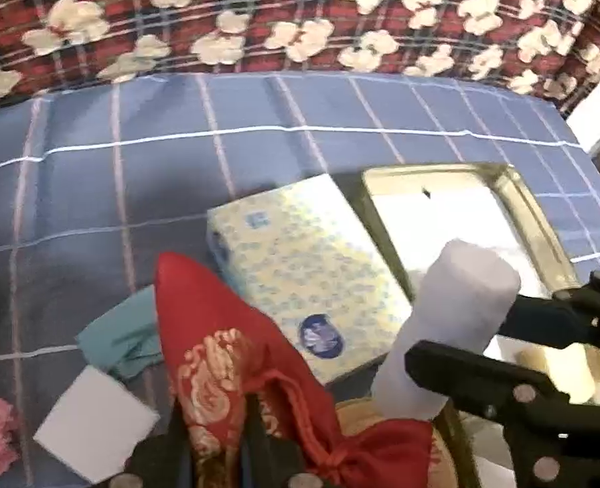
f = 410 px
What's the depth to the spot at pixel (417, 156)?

417 mm.

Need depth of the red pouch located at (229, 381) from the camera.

94 mm.

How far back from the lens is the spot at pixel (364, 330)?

230 mm.

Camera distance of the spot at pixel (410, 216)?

349 mm.

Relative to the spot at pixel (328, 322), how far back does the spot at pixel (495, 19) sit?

225 mm.

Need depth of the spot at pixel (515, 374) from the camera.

107 mm.

